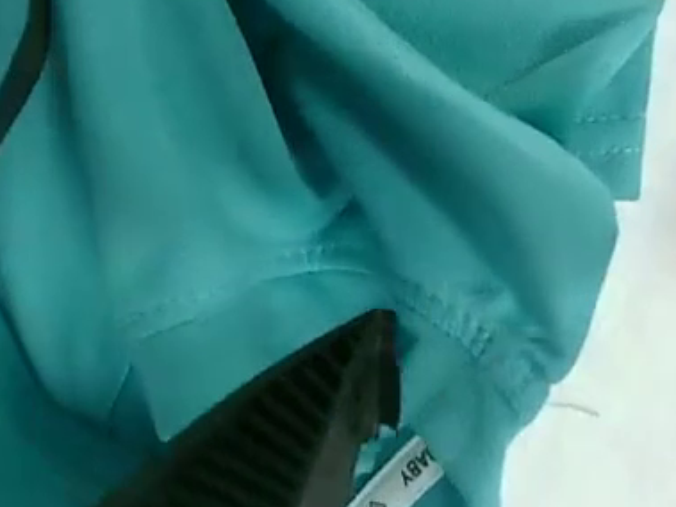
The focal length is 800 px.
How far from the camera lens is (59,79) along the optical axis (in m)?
0.15

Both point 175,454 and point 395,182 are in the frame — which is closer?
point 175,454

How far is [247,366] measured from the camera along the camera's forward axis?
0.497ft

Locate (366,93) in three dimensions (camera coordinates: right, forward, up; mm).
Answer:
(5, 135, 27)

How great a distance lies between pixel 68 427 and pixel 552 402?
0.318 feet

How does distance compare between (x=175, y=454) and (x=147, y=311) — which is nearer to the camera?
(x=175, y=454)

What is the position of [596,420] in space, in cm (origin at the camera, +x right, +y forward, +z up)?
(5.5, 16.8, -3.6)

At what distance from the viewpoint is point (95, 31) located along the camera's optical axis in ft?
0.46

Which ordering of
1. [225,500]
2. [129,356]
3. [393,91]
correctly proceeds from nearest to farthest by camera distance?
[225,500], [393,91], [129,356]

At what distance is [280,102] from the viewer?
0.470 feet

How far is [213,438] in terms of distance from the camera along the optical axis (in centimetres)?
10.1

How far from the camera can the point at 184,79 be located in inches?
5.54

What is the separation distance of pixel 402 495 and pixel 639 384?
55 mm

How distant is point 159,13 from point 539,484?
0.12m

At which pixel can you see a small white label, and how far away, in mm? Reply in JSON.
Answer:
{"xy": [382, 498], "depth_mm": 171}

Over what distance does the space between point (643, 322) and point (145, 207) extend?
0.10 meters

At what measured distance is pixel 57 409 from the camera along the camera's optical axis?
0.17 m

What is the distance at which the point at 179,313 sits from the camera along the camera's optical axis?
0.507 feet
